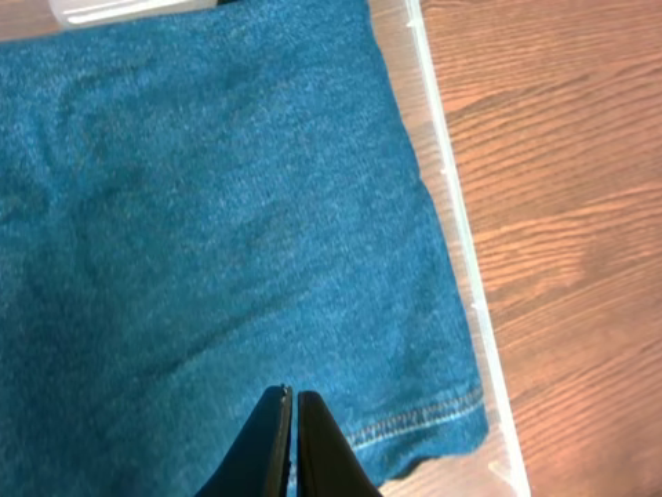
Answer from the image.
Operator: Can you tell if the point at (506, 130) is closer to the camera than the denim at pixel (179, 236)? Write 1 for yes and 0 for no.
Robot: 0
Operator: From the point at (586, 156), how far is the denim at pixel (179, 236)? Roughly is fine.
Robot: 16 inches
Operator: Can you estimate how far the point at (80, 258) is from the point at (453, 436)? Roughly is fine.
Robot: 9 inches
Operator: Figure out whether the point at (476, 343) or the point at (502, 73) is nearer the camera.
Robot: the point at (476, 343)
Operator: I want to know how far the point at (502, 73) is from the point at (506, 130). Roughly is fine.
Robot: 2 inches
Operator: Out of the point at (80, 258) and the point at (453, 436), which one is the farther away?
Robot: the point at (453, 436)
